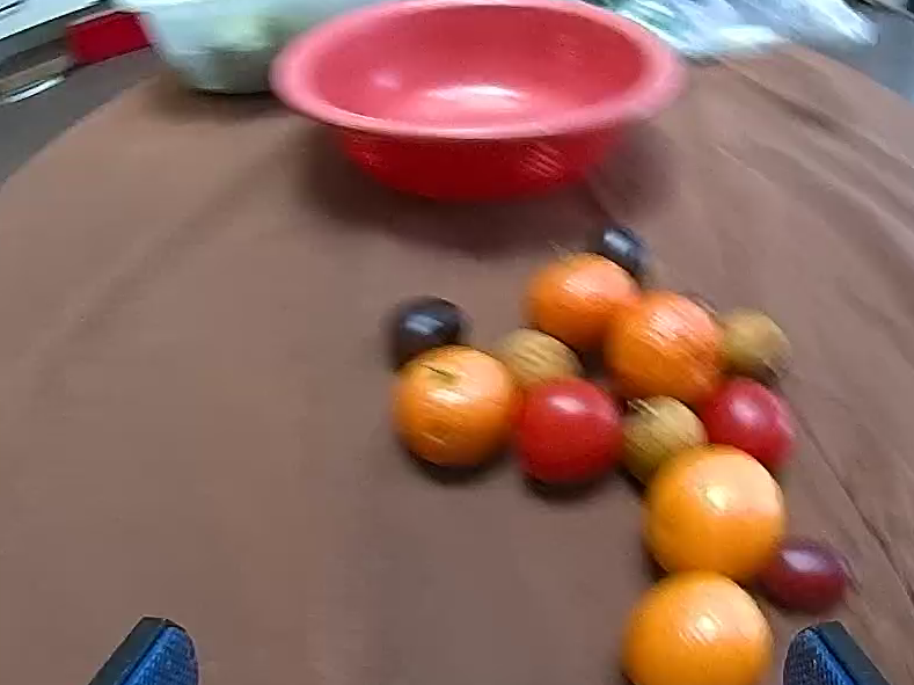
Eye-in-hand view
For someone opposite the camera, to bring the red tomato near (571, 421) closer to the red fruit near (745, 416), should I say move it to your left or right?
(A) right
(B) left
B
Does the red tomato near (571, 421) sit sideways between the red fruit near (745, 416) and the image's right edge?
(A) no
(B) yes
A
